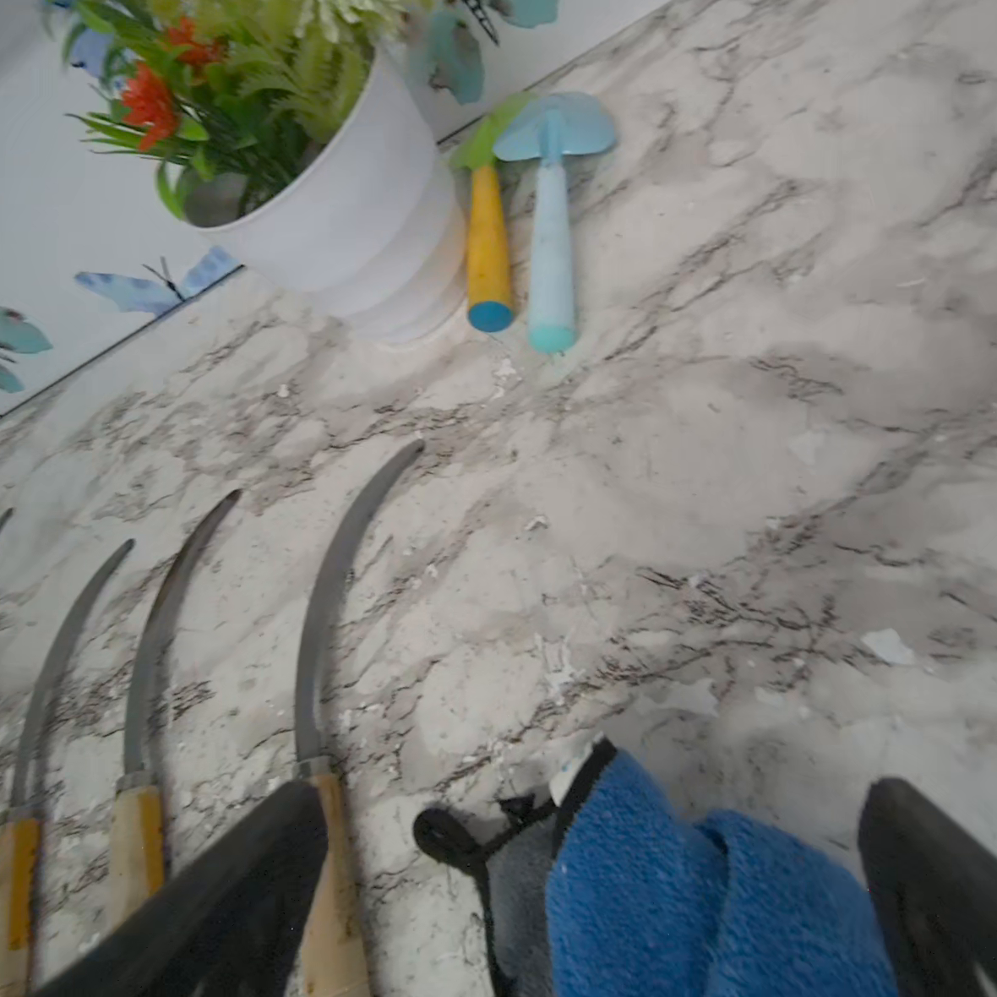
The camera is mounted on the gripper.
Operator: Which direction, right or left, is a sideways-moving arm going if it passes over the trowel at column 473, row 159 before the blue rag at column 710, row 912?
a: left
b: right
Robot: b
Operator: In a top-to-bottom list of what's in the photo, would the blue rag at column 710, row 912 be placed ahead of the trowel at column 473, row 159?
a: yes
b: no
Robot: b
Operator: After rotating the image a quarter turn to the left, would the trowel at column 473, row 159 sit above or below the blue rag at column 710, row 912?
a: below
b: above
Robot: a
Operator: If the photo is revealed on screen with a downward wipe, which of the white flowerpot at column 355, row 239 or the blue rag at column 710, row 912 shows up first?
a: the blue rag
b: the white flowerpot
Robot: b
